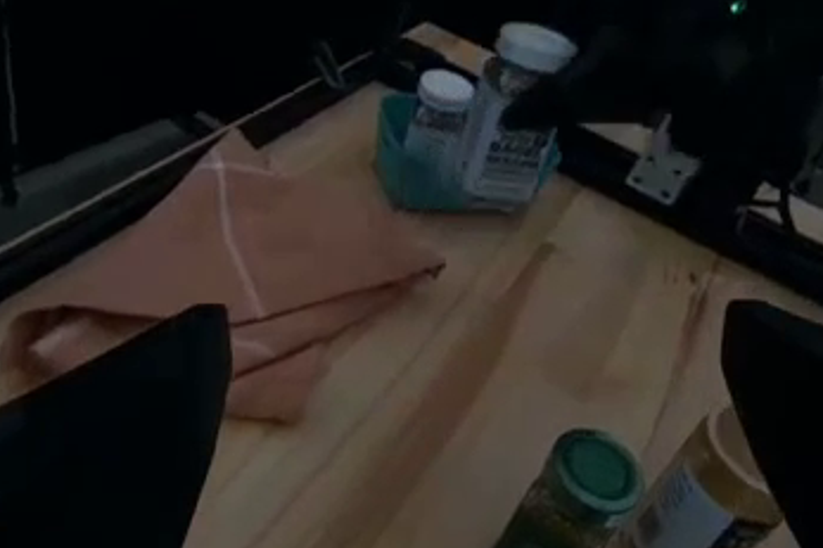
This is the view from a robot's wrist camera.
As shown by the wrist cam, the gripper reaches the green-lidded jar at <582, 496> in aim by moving down.
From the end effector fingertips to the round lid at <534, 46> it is 0.338 m.
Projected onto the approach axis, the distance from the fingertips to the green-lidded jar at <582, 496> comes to 0.182 m.
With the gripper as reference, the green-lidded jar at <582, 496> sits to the right.
